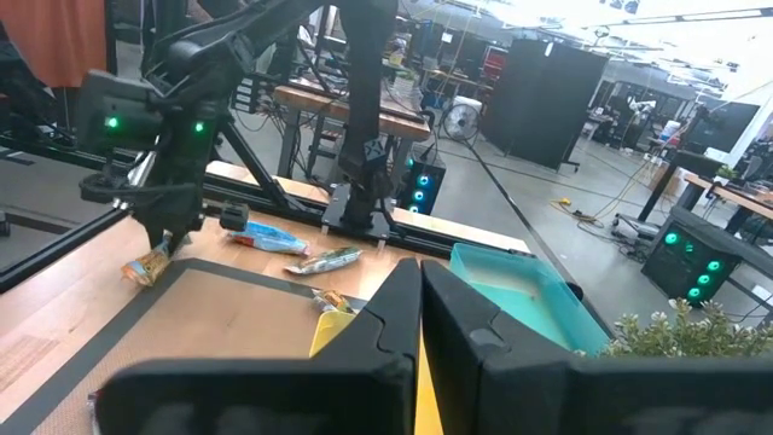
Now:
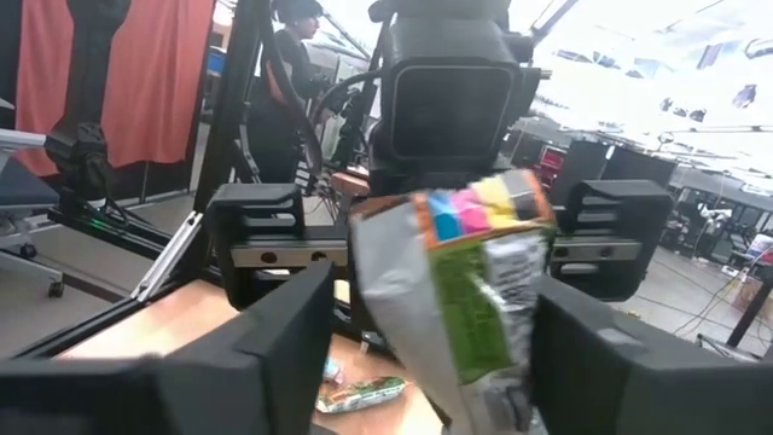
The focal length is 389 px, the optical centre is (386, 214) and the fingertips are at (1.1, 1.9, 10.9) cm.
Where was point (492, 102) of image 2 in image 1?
[391, 26]
